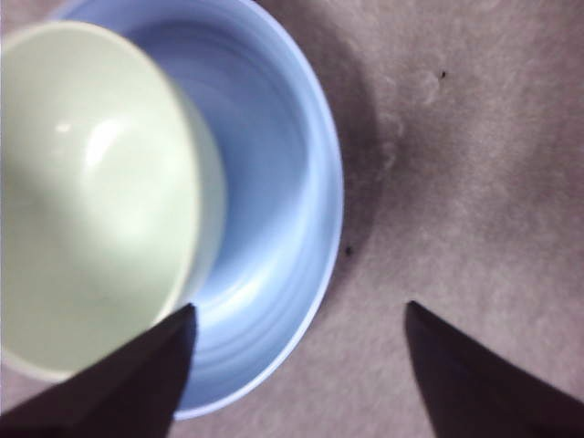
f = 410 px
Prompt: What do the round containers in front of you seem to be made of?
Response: They seem to be made of smooth, shiny plastic.

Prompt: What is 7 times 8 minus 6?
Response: It's 50

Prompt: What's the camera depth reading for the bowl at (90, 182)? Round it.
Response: The depth of the bowl at (90, 182) is 22 cm.

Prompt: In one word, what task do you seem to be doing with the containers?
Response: Stacking

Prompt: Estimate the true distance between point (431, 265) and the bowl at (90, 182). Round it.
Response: The bowl at (90, 182) lies at a distance from point (431, 265) of about 18 cm.

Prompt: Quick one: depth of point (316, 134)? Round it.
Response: From the lens, point (316, 134) is about 18 cm away.

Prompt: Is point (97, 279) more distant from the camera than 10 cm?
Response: yes

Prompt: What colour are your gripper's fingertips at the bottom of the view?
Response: Black or very dark

